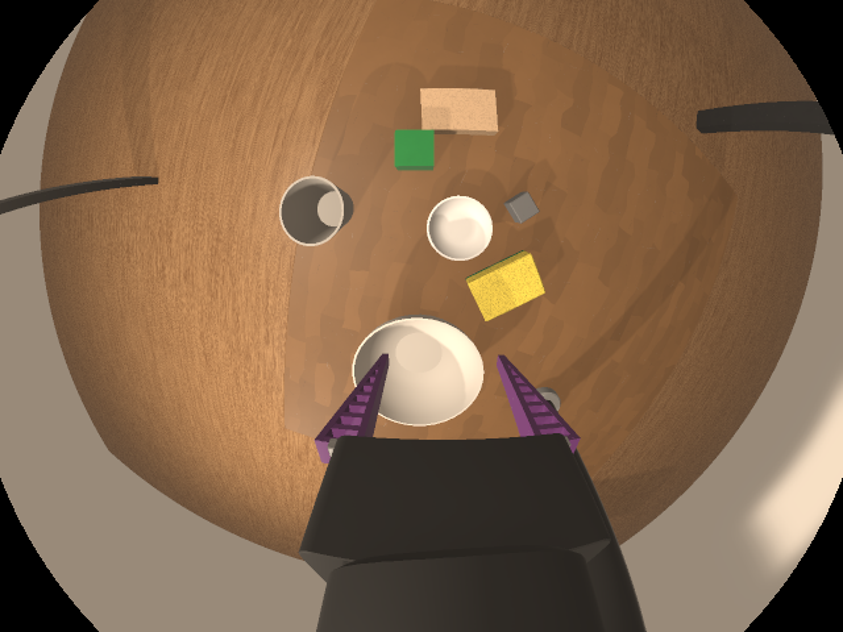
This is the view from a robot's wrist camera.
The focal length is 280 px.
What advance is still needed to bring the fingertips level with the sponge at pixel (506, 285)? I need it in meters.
0.23

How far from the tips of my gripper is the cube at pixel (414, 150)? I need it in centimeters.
28

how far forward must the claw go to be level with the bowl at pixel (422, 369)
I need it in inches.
10

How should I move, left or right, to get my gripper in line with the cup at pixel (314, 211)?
left

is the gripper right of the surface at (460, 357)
No.

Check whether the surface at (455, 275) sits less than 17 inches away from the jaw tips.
Yes.

